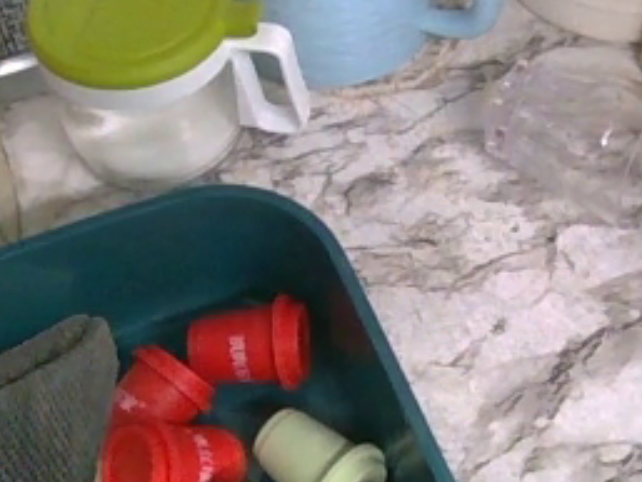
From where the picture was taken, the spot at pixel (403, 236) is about 44 cm away.
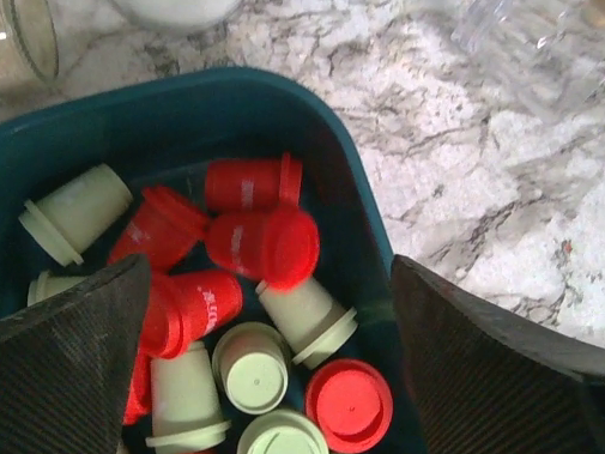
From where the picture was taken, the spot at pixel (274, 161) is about 22 cm away.
